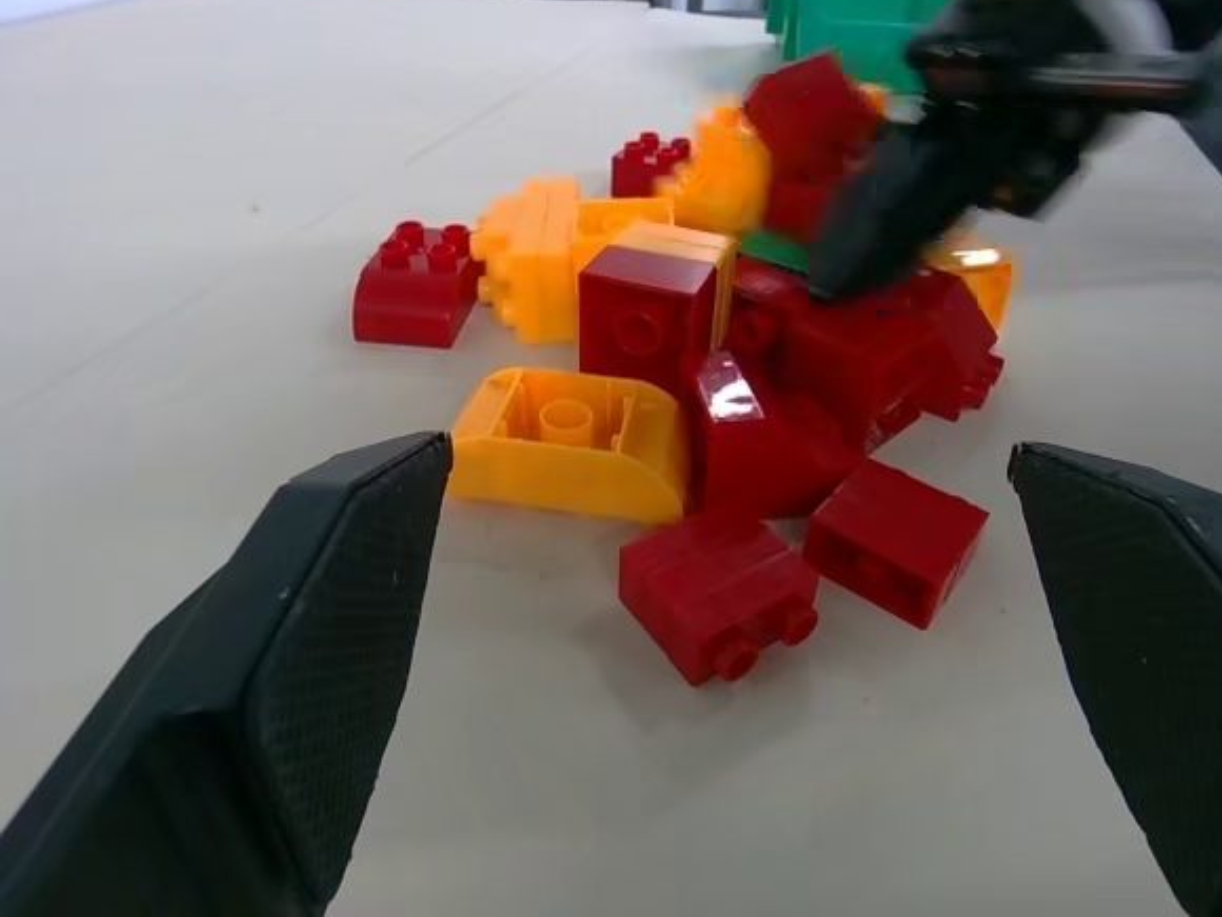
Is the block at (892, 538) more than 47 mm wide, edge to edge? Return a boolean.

False

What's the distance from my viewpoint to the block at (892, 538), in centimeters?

I'd estimate 18.0 cm.

